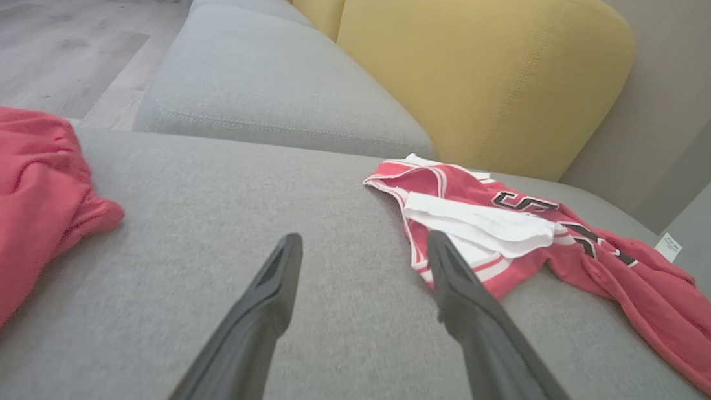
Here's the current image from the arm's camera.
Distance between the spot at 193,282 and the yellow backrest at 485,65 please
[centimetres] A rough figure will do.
Around 65 cm, point to point.

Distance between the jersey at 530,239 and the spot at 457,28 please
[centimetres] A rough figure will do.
Around 62 cm, point to point.

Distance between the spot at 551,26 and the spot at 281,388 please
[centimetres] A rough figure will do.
Around 67 cm, point to point.

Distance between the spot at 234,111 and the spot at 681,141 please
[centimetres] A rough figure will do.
Around 83 cm, point to point.

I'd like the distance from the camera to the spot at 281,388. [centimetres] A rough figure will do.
Looks like 16 cm.

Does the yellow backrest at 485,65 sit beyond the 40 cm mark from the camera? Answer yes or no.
Yes.

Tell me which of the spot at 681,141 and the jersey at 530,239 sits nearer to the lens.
The jersey at 530,239 is nearer the lens.

